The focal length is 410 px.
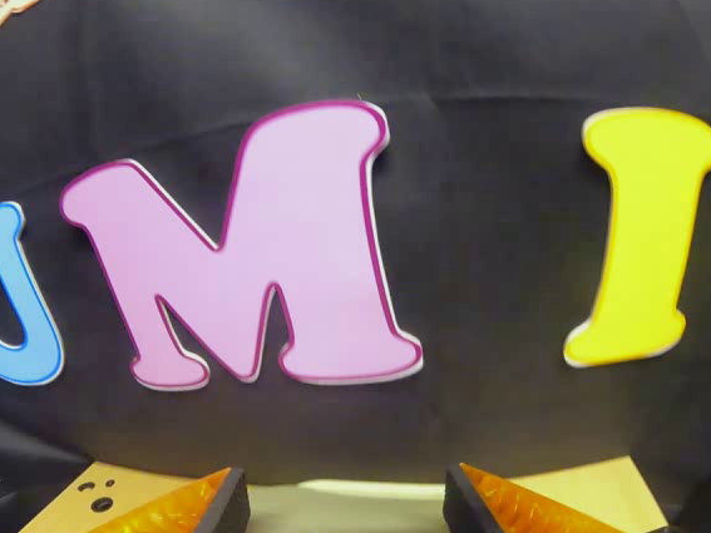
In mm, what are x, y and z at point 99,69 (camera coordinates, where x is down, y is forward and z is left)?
(-242, 305, 257)

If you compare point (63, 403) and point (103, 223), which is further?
point (63, 403)

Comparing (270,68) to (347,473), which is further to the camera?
(347,473)

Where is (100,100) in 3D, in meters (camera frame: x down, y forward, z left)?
(-0.201, 0.317, 0.254)

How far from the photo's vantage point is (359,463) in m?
0.47

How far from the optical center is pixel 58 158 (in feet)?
1.12

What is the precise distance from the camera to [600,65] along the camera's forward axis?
0.834 feet

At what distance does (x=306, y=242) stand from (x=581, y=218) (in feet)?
0.80

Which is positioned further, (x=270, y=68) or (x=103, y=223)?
(x=103, y=223)

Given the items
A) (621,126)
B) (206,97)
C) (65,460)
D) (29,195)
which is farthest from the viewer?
(65,460)

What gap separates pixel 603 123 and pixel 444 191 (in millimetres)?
160

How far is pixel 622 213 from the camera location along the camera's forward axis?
29.7 cm

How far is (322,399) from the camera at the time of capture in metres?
0.42

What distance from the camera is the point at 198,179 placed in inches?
13.28

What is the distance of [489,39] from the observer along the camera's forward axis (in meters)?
0.27

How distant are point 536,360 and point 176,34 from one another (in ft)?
1.67

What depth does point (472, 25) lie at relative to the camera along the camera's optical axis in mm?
263

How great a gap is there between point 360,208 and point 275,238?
81mm

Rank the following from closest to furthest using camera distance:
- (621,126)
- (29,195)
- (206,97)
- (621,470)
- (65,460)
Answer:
(621,126) < (206,97) < (29,195) < (621,470) < (65,460)

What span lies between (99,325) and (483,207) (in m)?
0.45

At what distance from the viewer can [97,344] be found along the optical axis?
1.397 ft

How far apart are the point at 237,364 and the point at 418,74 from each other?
14.41 inches

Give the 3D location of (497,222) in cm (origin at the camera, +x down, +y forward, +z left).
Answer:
(-4.4, 32.3, -11.9)
